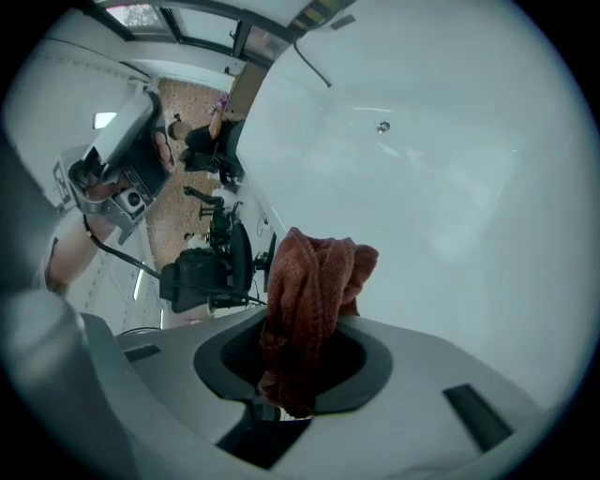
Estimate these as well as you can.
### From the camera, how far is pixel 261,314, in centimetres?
8.4 centimetres

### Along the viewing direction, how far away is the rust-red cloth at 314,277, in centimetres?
7.7 centimetres

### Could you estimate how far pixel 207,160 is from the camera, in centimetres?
130.1 centimetres

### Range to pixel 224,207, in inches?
106.8 inches

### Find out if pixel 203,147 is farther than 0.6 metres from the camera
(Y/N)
Y

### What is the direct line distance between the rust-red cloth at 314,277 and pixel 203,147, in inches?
68.6 inches

